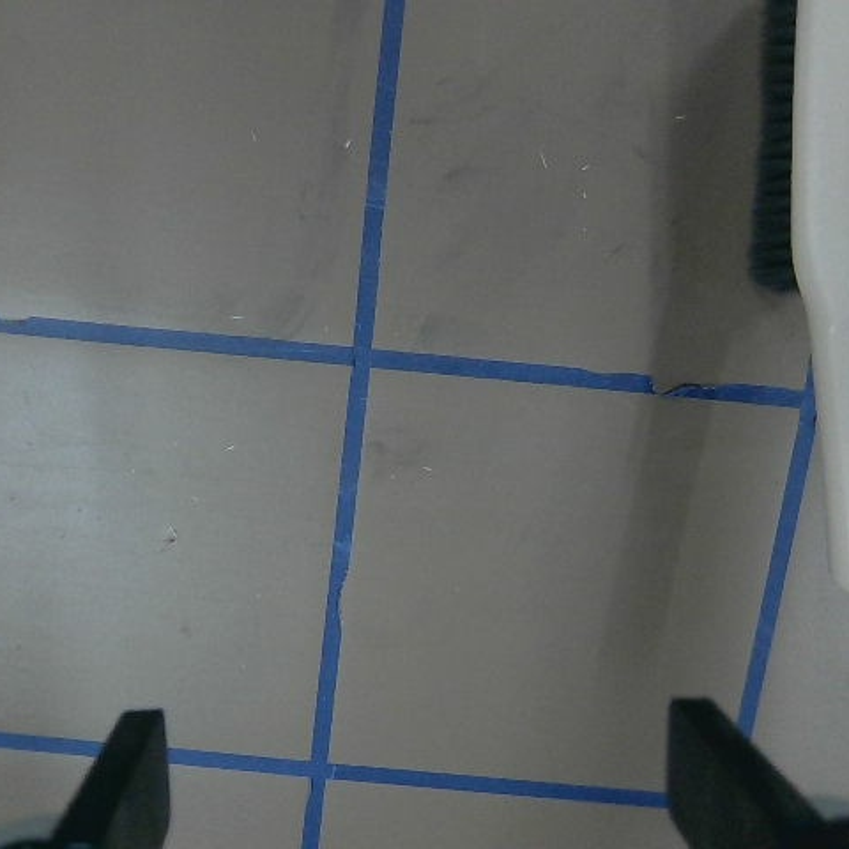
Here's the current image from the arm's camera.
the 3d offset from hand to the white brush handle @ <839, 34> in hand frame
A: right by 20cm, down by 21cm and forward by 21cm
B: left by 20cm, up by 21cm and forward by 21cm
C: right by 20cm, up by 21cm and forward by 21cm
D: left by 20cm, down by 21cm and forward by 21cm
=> C: right by 20cm, up by 21cm and forward by 21cm
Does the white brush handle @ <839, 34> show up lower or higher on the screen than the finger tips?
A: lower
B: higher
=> B: higher
